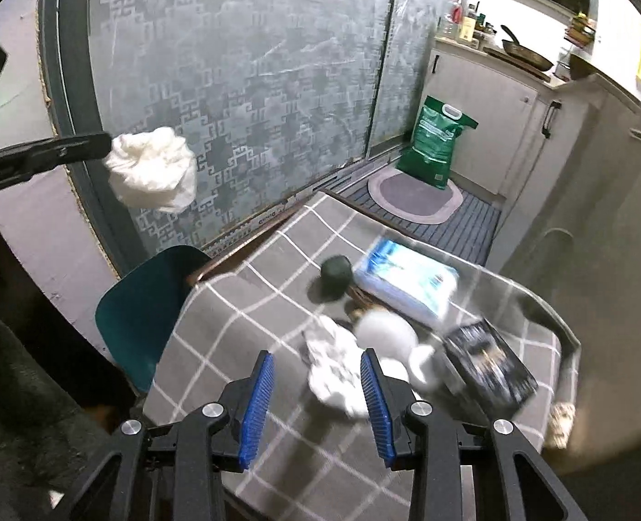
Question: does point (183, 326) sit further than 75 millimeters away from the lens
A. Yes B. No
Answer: A. Yes

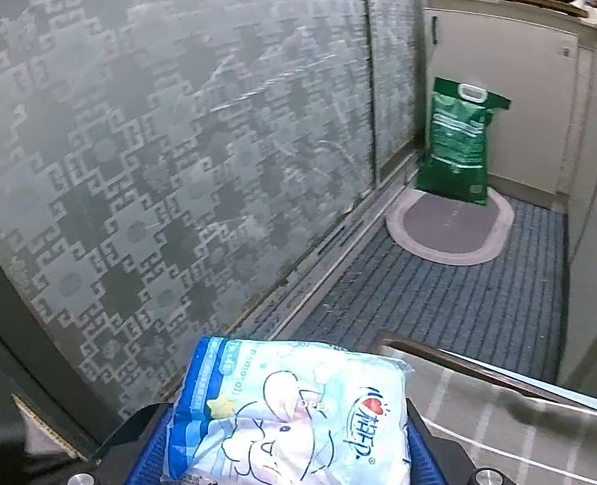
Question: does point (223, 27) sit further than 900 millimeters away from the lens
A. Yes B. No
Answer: B. No

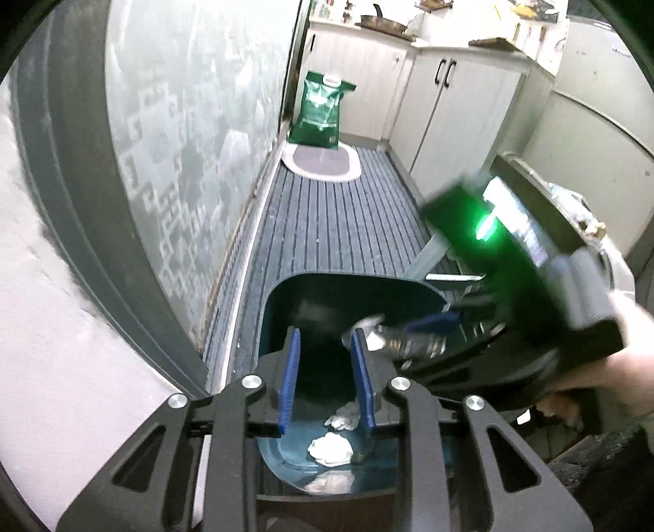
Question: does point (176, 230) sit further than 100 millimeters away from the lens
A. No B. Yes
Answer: B. Yes

